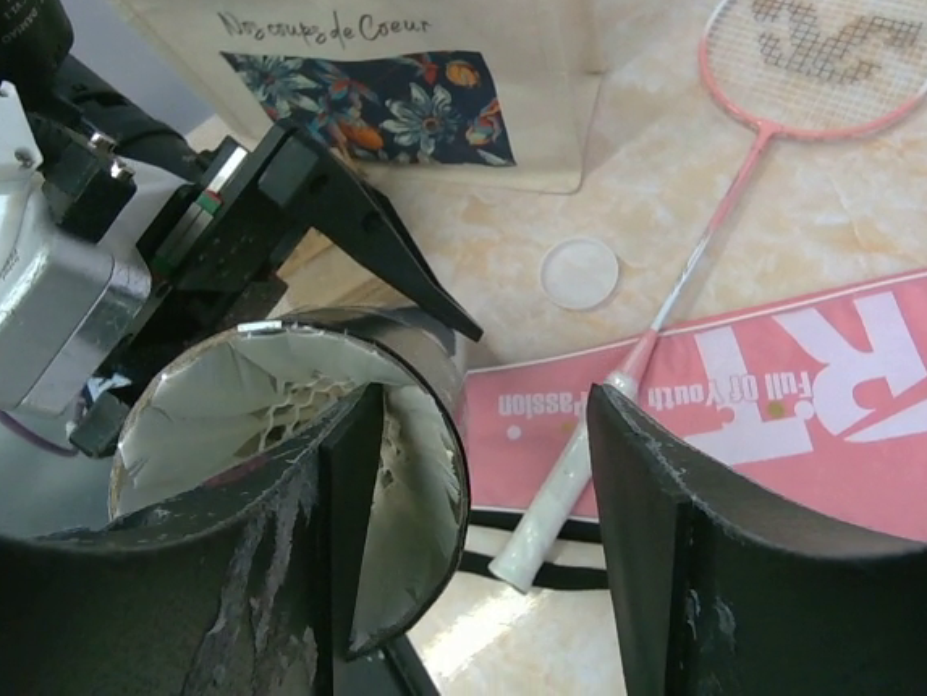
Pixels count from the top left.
<question>Is the small white disc at (x=579, y=272) more than 4 in wide, edge to edge? (Y/N)</question>
<answer>N.</answer>
<question>At what distance from the camera does the pink cover at (x=825, y=389) appear?</question>
<answer>17.2 in.</answer>
<question>Which one is deeper in the image, the racket at (x=825, y=33) or the tote at (x=387, y=67)?</question>
<answer>The racket.</answer>
<question>How far away from the viewer does the small white disc at (x=579, y=272) sit?</question>
<answer>20.9 in.</answer>
<question>Camera-to-shuttlecock at (x=306, y=400) range?</question>
<answer>5.0 in.</answer>
